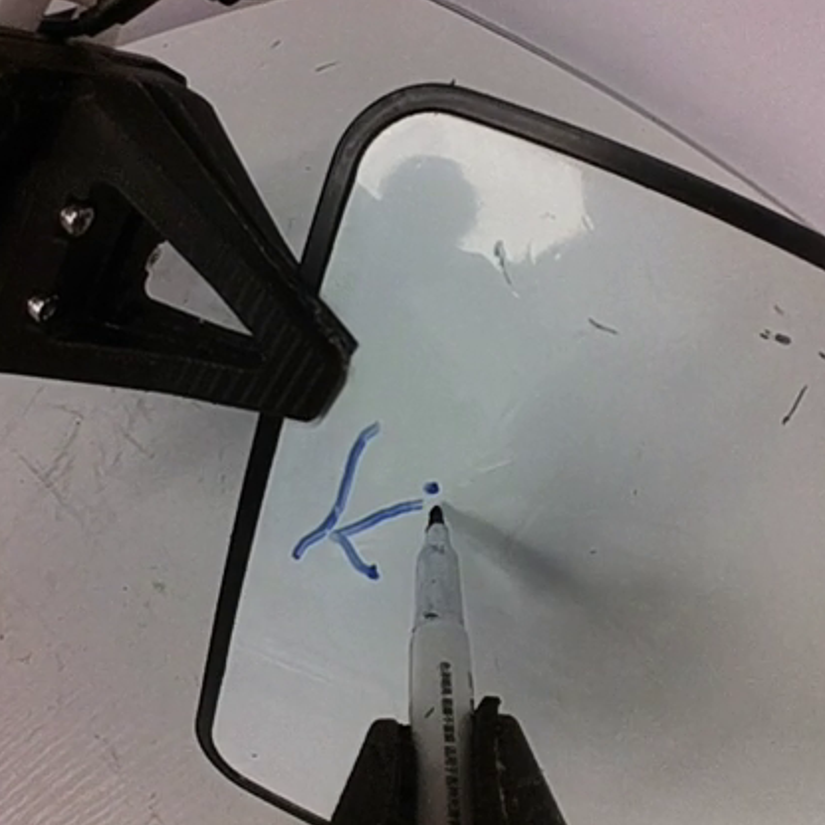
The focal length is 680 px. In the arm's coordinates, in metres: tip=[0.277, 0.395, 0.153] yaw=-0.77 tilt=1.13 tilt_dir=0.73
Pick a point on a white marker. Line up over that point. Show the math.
White marker: pixel (439, 641)
Spot straight below the gripper: (454, 750)
Gap right in the picture ≈ -0.003 m
Gap up in the picture ≈ 0.017 m
Picture right, in the arm's axes = (cos(yaw), sin(yaw)) = (cos(-0.77), sin(-0.77)) = (0.718, -0.696)
Picture up, in the arm's axes = (-sin(yaw), cos(yaw)) = (0.696, 0.718)
Move = gap right · picture right + gap up · picture up = -0.003 · (0.718, -0.696) + 0.017 · (0.696, 0.718) = (0.010, 0.014) m
Goal = tip + move = (0.277, 0.395) + (0.010, 0.014) = (0.287, 0.409) m
Distance to move = √(0.010² + 0.014²) = 0.017 m
Lined up already (within 0.02 m)? 0.017 < 0.02, so yes
